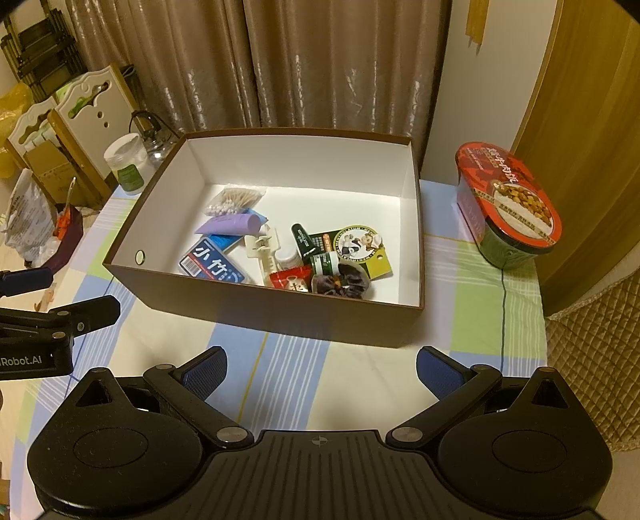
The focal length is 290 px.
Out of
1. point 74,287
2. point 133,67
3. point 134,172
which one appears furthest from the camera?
point 133,67

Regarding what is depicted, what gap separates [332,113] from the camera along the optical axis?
1281mm

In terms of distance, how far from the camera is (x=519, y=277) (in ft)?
1.193

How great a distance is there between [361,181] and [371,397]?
0.301 m

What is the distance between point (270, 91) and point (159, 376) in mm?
1411

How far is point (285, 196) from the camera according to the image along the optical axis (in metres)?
0.457

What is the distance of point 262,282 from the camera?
1.245ft

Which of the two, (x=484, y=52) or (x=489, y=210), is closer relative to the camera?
(x=489, y=210)

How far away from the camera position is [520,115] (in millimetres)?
359

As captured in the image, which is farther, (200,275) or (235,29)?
(235,29)

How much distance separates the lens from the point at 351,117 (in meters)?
1.260

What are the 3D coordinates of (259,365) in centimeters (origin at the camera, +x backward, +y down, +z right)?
(-33.1, 10.2, -6.9)

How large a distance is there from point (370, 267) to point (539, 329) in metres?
0.256

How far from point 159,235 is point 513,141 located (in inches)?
23.05

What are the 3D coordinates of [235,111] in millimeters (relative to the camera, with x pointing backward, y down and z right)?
(-1307, -838, -428)

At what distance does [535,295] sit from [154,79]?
5.592 ft

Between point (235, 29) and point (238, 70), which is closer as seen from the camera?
point (235, 29)

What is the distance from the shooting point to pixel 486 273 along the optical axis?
372mm

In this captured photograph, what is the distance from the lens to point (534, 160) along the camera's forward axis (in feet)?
1.284

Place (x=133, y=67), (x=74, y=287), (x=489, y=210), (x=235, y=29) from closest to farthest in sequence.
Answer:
(x=489, y=210)
(x=74, y=287)
(x=235, y=29)
(x=133, y=67)

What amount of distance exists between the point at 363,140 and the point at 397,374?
29.6cm

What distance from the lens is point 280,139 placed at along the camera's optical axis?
1.256ft

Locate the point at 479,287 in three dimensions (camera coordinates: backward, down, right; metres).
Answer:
(-0.363, 0.014, 0.214)
